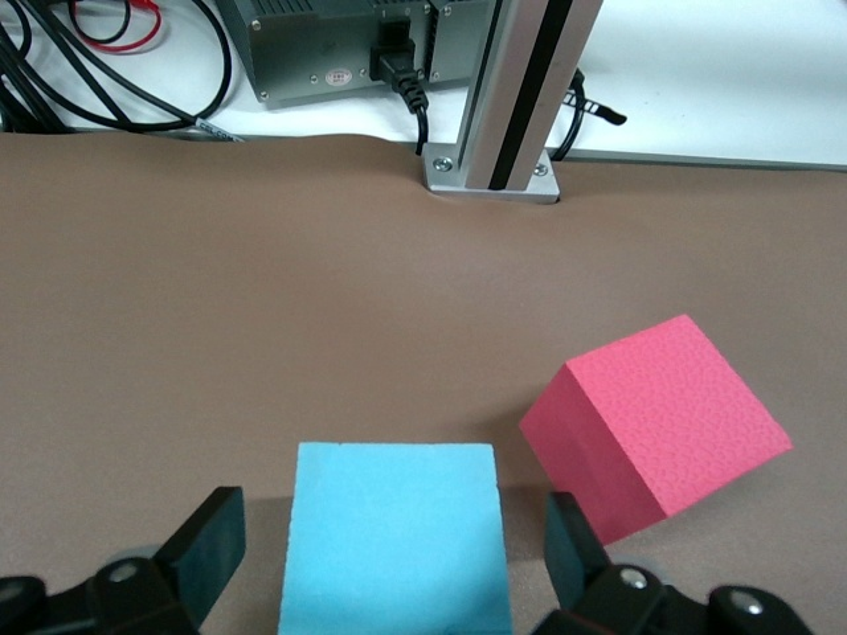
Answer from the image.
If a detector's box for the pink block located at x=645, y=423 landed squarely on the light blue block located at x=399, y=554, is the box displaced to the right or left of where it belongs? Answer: left
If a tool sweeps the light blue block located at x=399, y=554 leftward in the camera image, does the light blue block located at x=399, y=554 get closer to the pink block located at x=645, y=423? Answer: no
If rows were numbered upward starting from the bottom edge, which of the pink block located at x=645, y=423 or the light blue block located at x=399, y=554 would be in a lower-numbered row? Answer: the light blue block
